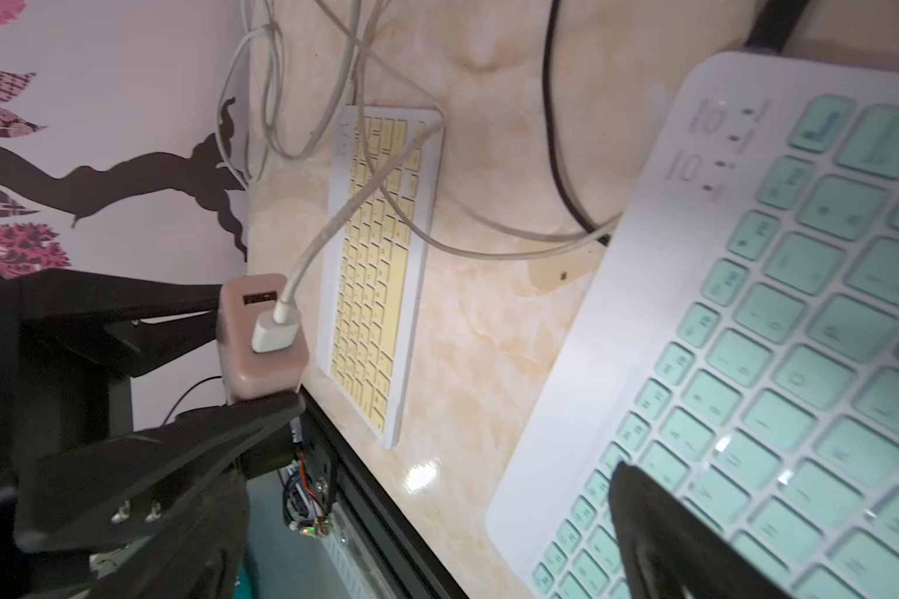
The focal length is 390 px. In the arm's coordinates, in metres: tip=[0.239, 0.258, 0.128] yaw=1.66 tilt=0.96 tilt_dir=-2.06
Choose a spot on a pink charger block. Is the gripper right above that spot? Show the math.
Pink charger block: pixel (260, 370)
Spot straight below the gripper: (628, 400)
Gap right in the image: about -0.071 m
Gap up in the image: about 0.017 m
Image right, in the arm's axes = (cos(yaw), sin(yaw)) = (cos(1.66), sin(1.66)) = (-0.089, 0.996)
Image up, in the arm's axes = (-sin(yaw), cos(yaw)) = (-0.996, -0.089)
Move = gap right * image right + gap up * image up = -0.071 * (-0.089, 0.996) + 0.017 * (-0.996, -0.089) = (-0.011, -0.072) m
Target = tip + move = (0.239, 0.258) + (-0.011, -0.072) = (0.228, 0.186) m
Length of the move = sqrt((-0.011)^2 + (-0.072)^2) = 0.073 m
Lined up (within 0.02 m)? 0.073 >= 0.02, so no
